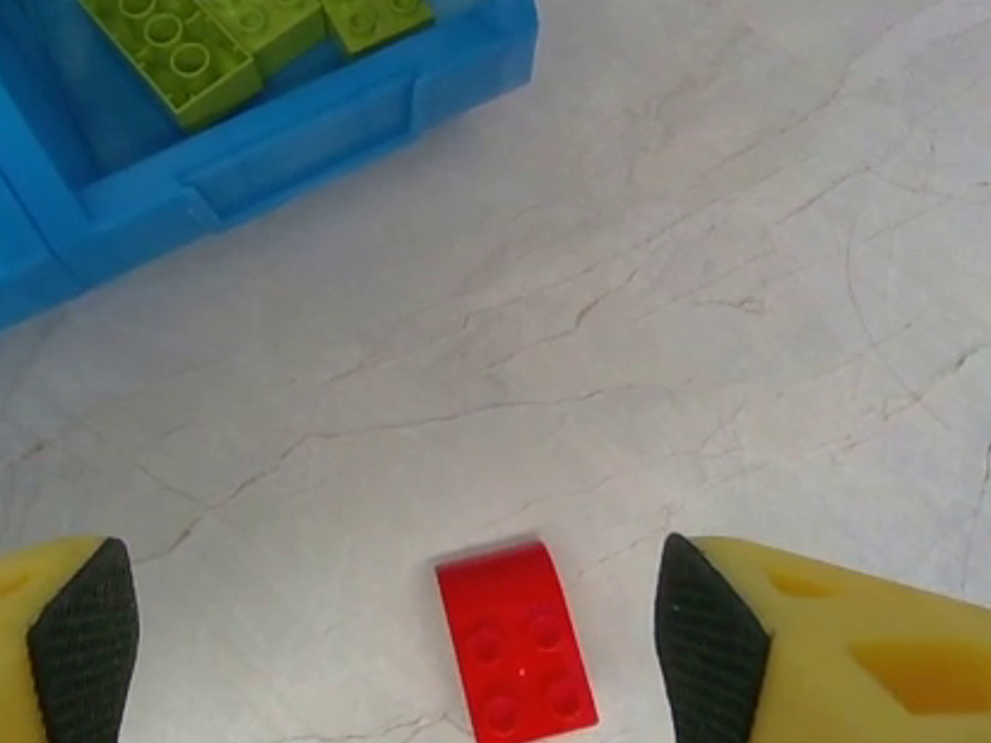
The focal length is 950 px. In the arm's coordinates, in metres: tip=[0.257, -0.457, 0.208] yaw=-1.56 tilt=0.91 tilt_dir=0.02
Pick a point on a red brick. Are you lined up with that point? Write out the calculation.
Red brick: at (515, 643)
Where the gripper would land if lowered vertically: (407, 654)
Error right in the image ≈ 0.028 m
Error up in the image ≈ 0.002 m
Image right, in the arm's axes = (cos(yaw), sin(yaw)) = (cos(-1.56), sin(-1.56)) = (0.011, -1.000)
Image up, in the arm's axes = (-sin(yaw), cos(yaw)) = (1.000, 0.011)
Move = error right × image right + error up × image up = 0.028 × (0.011, -1.000) + 0.002 × (1.000, 0.011) = (0.002, -0.028) m
Target = tip + move = (0.257, -0.457) + (0.002, -0.028) = (0.259, -0.485) m
Distance to move = √(0.002² + (-0.028)²) = 0.028 m
Lined up (within 0.02 m)? 0.028 ≥ 0.02, so no
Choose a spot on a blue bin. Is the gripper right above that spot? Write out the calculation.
Blue bin: at (282, 147)
Where the gripper would land if lowered vertically: (407, 654)
Error right in the image ≈ -0.033 m
Error up in the image ≈ 0.131 m
Image right, in the arm's axes = (cos(yaw), sin(yaw)) = (cos(-1.56), sin(-1.56)) = (0.011, -1.000)
Image up, in the arm's axes = (-sin(yaw), cos(yaw)) = (1.000, 0.011)
Move = error right × image right + error up × image up = -0.033 × (0.011, -1.000) + 0.131 × (1.000, 0.011) = (0.131, 0.034) m
Target = tip + move = (0.257, -0.457) + (0.131, 0.034) = (0.388, -0.423) m
Distance to move = √(0.131² + 0.034²) = 0.135 m
Lined up (within 0.02 m)? 0.135 ≥ 0.02, so no
